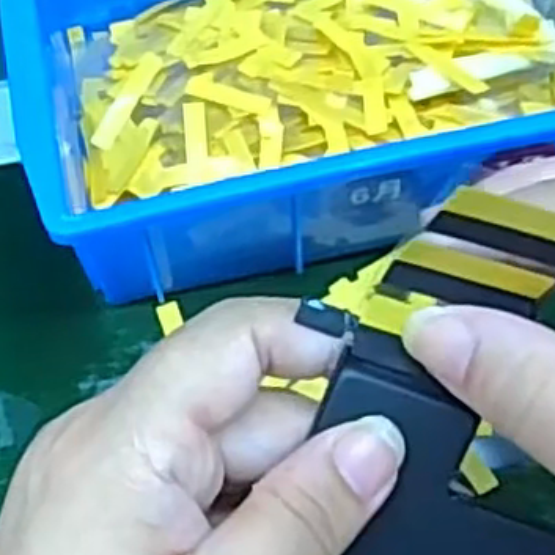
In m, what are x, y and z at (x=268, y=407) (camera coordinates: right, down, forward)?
(-0.002, 0.027, 0.210)

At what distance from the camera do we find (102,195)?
0.342 metres

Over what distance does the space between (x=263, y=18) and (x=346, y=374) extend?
0.194m

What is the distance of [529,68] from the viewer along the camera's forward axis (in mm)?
347

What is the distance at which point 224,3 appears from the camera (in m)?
0.369

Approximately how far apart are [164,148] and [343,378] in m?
0.160

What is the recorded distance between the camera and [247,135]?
339mm

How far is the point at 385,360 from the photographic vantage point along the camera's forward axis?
0.204 m

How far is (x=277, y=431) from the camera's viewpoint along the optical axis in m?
0.209

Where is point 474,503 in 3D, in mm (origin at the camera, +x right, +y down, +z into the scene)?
(40, 46, 213)

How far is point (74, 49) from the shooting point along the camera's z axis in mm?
386

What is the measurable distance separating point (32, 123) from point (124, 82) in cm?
5.9

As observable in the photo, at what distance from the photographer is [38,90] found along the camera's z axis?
309mm

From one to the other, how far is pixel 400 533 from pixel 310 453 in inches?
1.27

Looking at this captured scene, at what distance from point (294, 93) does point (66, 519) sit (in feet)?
0.676

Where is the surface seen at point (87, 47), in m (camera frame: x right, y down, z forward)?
(-0.074, -0.090, 0.387)

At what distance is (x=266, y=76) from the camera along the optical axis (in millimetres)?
347
